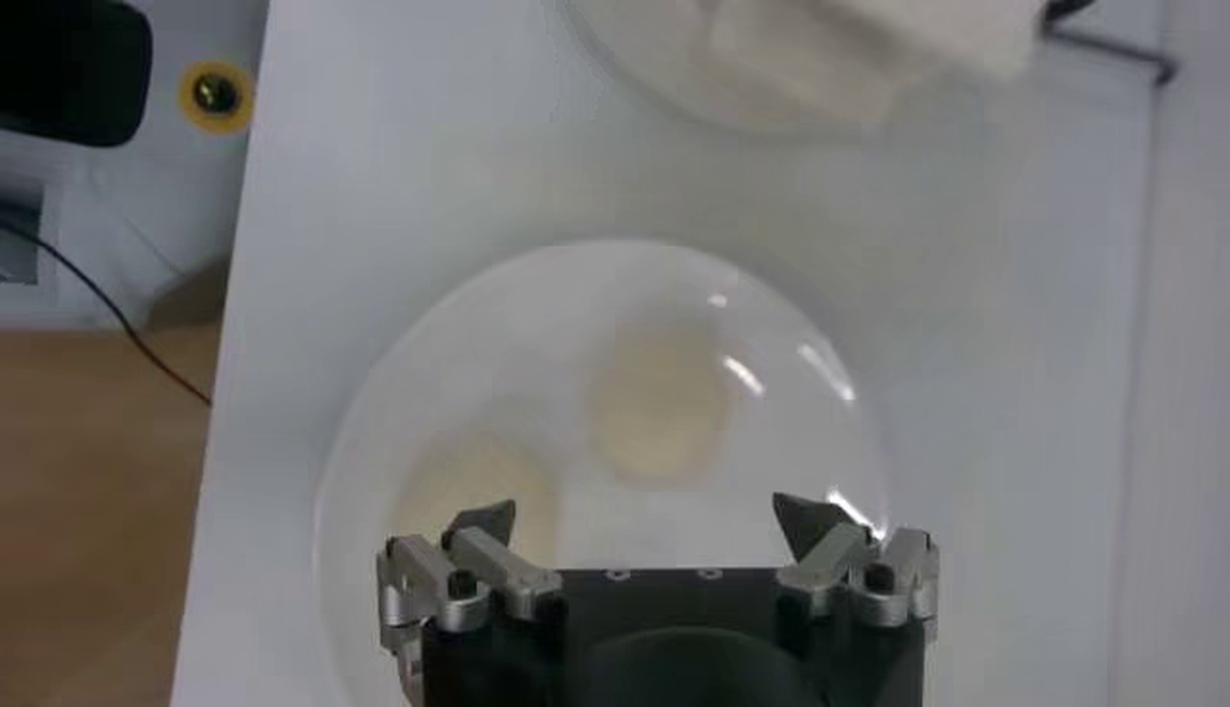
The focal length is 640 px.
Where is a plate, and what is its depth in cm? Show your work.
Position in the image: (617, 389)
Edge pixels: (315, 532), (831, 346)
Apparent size = √((831 − 315)² + (532 − 346)²) = 548 px
Real size ≈ 28.6 cm
Depth = focal length × real size / apparent size = 640 × 28.6 / 548 = 33.4 cm
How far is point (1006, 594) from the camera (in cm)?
42.6
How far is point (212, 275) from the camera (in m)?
0.84
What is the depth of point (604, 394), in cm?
34.9
